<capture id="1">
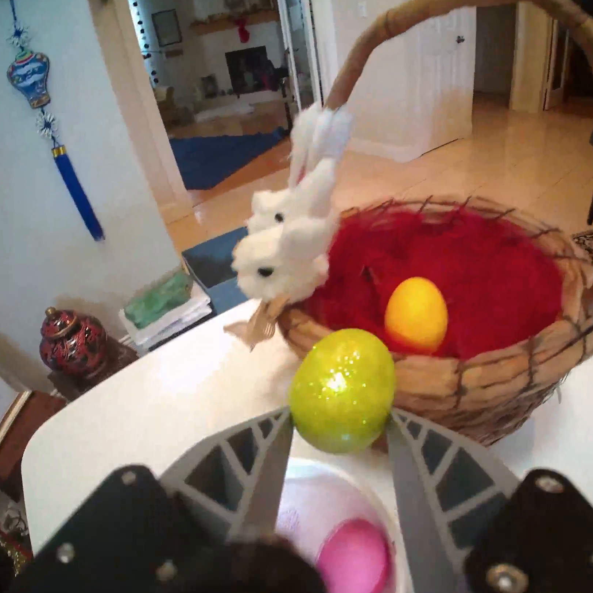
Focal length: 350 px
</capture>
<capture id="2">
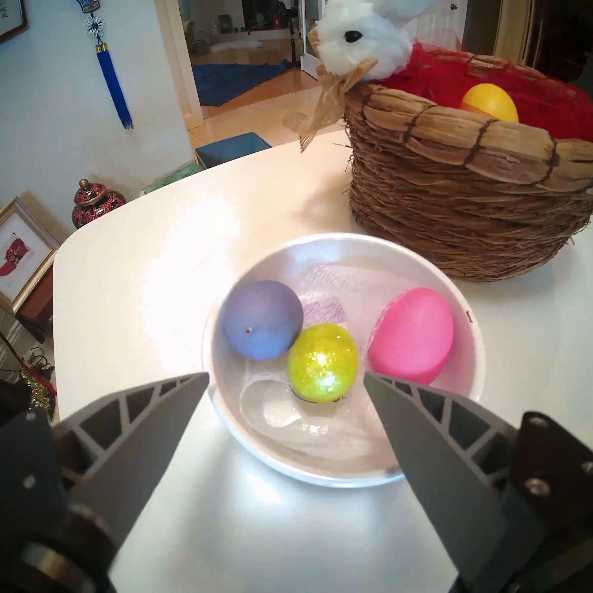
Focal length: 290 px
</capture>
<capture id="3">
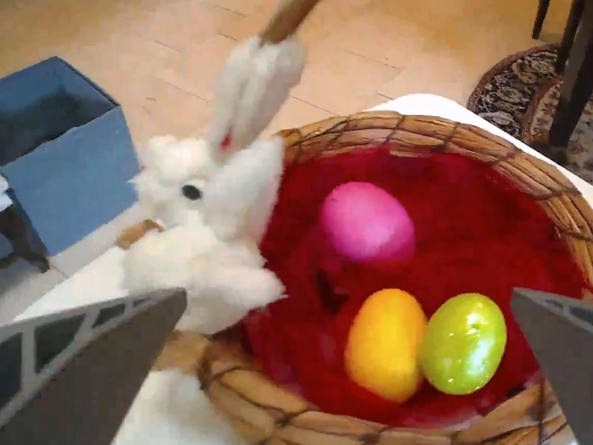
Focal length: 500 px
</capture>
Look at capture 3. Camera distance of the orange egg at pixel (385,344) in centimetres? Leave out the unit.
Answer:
22.4
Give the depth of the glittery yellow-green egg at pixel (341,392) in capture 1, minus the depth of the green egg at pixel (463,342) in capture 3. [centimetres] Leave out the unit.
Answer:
-9.0
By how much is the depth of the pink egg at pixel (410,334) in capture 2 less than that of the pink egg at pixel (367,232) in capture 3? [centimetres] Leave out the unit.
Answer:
11.8
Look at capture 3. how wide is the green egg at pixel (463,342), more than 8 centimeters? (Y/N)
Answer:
N.
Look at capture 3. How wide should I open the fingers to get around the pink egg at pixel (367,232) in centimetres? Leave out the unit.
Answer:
4.8
